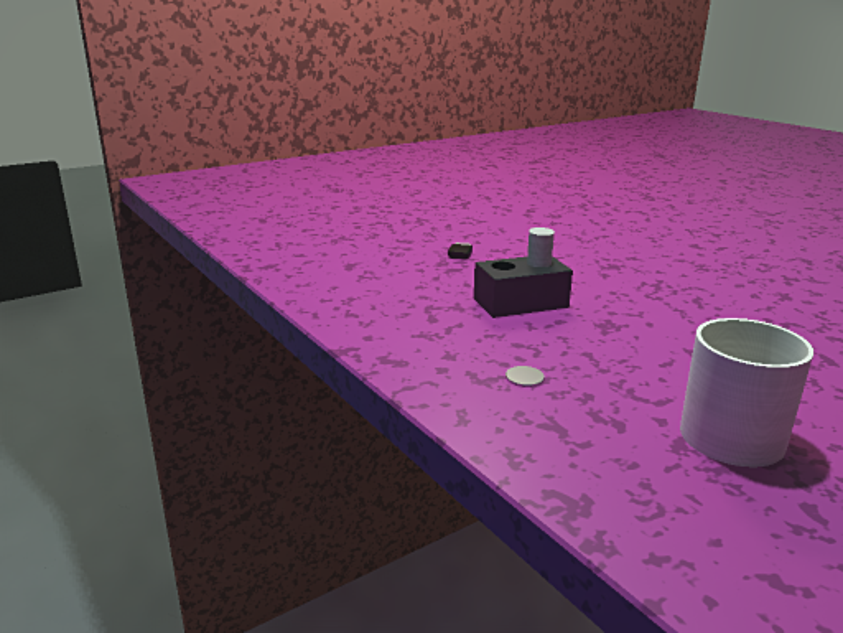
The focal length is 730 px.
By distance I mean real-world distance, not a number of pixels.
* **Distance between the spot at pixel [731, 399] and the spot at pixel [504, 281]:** 0.204 m
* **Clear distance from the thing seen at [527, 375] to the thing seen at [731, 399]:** 0.085 m
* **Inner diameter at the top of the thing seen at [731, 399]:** 0.052 m
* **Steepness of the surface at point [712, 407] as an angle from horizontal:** 89 degrees
